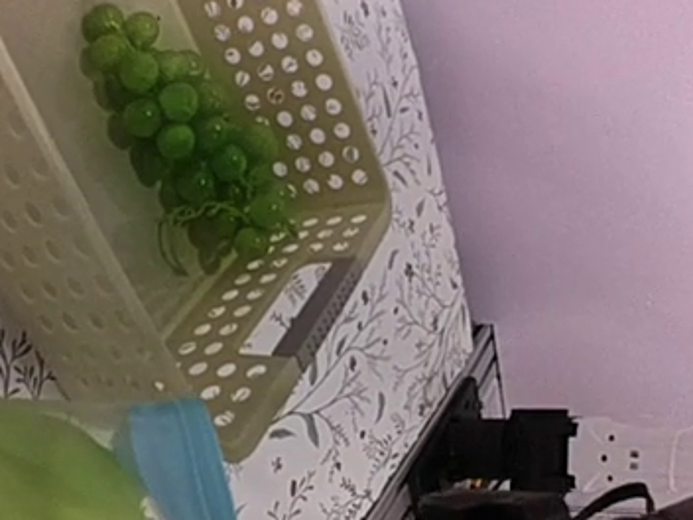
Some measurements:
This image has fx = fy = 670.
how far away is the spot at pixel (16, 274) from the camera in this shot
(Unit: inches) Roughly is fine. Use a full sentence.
The spot at pixel (16, 274) has a depth from the camera of 9 inches.
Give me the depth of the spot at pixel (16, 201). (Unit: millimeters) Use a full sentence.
The distance from the camera to the spot at pixel (16, 201) is 203 millimeters.
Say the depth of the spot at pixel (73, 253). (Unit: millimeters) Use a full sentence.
The camera is separated from the spot at pixel (73, 253) by 205 millimeters.
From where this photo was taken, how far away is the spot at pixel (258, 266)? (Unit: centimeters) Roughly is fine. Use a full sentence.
Looking through the camera, the spot at pixel (258, 266) is about 36 centimeters away.
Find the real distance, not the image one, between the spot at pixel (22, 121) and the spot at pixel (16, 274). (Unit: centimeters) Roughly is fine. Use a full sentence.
The straight-line distance between the spot at pixel (22, 121) and the spot at pixel (16, 274) is 8 centimeters.
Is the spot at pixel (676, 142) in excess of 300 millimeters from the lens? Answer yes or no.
yes
